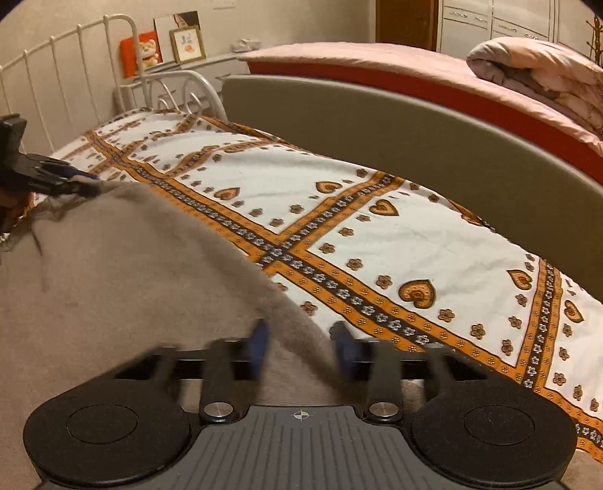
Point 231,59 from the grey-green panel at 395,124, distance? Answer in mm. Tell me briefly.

Estimated: 1757 mm.

